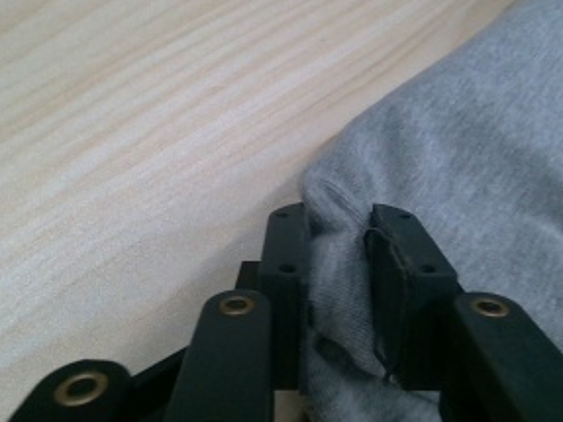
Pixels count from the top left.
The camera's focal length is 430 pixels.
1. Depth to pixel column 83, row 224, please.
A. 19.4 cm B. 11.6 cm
B.
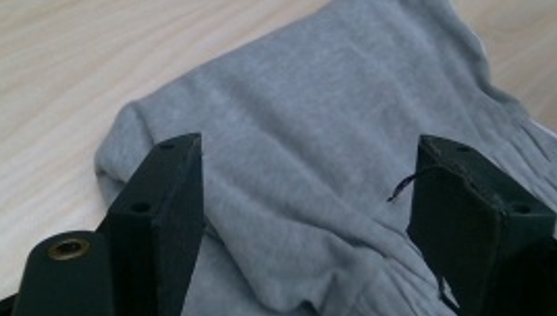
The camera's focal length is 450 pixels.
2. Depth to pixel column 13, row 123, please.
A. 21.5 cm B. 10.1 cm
A.
